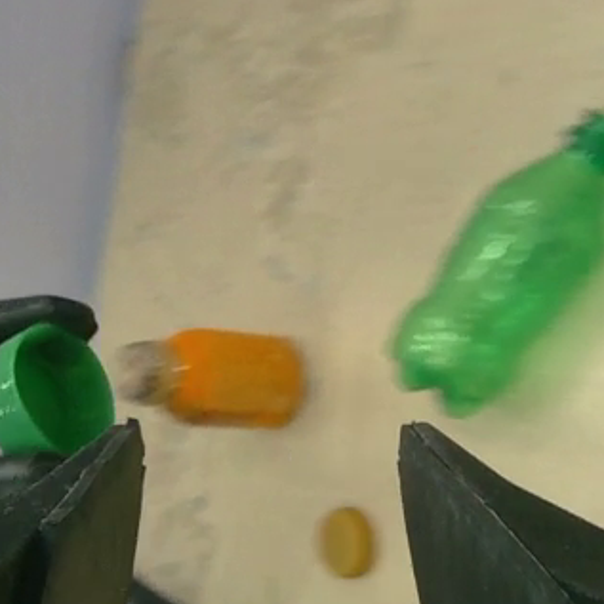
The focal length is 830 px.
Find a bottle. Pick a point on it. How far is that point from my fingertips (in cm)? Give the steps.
Where the fingertips would meet: at (269, 450), depth ≈ 14.6 cm
Bottle: at (523, 256), depth ≈ 37.8 cm
Forward = object depth - fingertip depth = 37.8 - 14.6 = 23.2 cm
Right of the fingertips ≈ 11.2 cm
Down from the fingertips ≈ -3.1 cm
Distance = sqrt(forward^2 + right^2 + down^2) = sqrt(23.2^2 + 11.2^2 + (-3.1)^2) = 25.9 cm
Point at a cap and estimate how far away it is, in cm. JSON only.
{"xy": [40, 383], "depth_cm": 17.4}
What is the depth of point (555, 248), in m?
0.377
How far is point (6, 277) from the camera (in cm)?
78.8
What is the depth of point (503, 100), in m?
0.459
